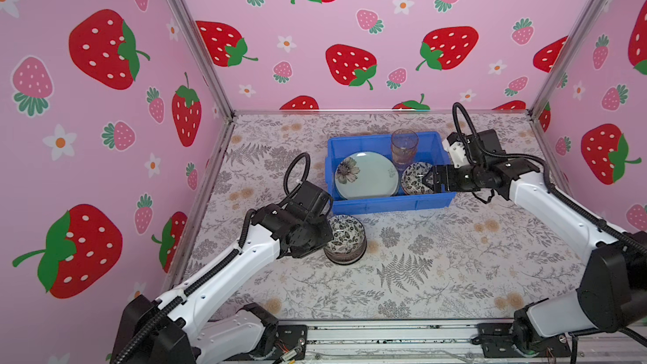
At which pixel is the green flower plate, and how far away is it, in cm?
(363, 175), 102.4 cm
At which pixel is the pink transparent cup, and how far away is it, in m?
(404, 141), 1.028 m
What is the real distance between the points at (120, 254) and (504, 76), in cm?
124.1
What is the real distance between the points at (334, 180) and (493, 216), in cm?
49.3
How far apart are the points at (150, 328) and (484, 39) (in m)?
1.083
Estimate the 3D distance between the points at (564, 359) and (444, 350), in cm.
26.8
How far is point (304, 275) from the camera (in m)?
0.861
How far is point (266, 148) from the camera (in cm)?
113.7
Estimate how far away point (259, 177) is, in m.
1.059
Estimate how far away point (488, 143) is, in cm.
68.1
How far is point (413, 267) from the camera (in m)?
0.874
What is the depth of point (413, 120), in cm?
122.2
